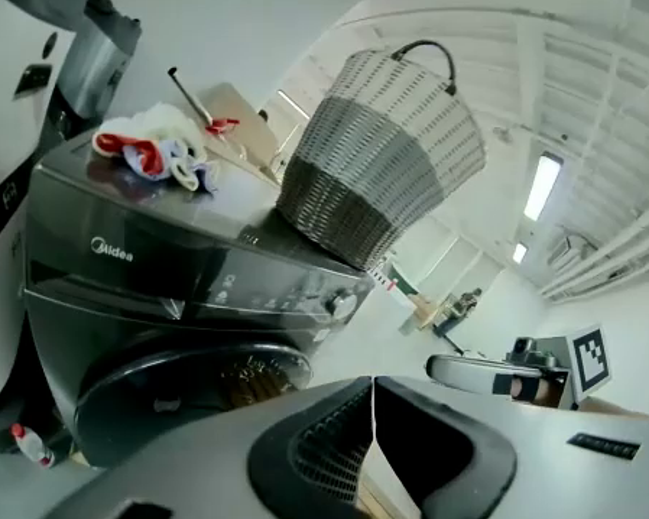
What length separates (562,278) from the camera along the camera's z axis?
2137mm

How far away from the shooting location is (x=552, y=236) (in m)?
1.989

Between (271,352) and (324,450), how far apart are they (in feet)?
1.050

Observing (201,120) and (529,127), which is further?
(529,127)

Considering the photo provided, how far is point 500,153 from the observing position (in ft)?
5.881

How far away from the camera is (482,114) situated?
1.607 meters

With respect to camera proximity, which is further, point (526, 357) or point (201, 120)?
point (201, 120)

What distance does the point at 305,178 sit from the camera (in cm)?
44.8

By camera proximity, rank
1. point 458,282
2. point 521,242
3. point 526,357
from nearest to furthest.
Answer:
point 526,357, point 521,242, point 458,282

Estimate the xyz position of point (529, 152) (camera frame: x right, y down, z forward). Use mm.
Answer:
(1768, -1016, 1322)

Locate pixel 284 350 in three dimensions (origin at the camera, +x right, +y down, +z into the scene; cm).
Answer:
(-7.7, 16.3, 38.0)

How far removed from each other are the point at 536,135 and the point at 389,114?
1845 millimetres

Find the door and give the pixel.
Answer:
[187,396]

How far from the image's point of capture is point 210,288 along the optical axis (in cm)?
26.3

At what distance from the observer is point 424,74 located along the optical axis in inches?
12.06

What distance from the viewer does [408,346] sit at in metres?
3.212

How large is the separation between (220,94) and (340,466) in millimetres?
1595

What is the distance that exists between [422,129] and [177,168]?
401mm
